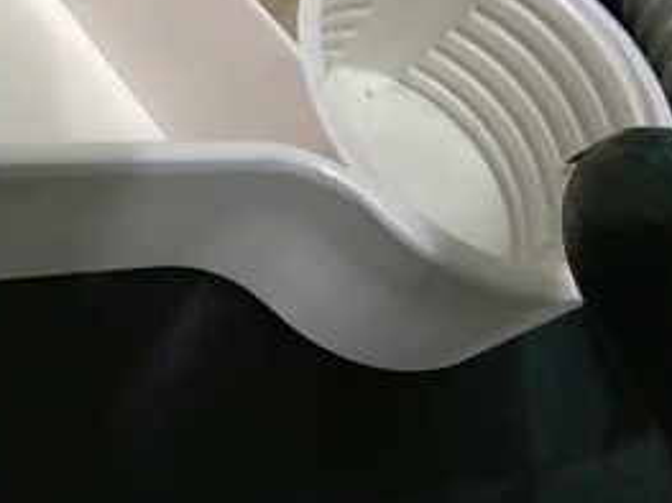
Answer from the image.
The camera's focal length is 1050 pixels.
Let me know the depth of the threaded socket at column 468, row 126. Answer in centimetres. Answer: 15.5
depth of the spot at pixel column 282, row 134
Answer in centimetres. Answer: 12.4
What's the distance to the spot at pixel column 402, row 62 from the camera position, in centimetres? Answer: 15.5
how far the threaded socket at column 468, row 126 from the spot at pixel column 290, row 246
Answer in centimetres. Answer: 4.7
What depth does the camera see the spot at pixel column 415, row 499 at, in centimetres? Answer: 13.3
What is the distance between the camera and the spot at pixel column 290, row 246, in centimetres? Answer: 11.9
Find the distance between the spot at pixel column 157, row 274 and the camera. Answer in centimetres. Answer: 13.7
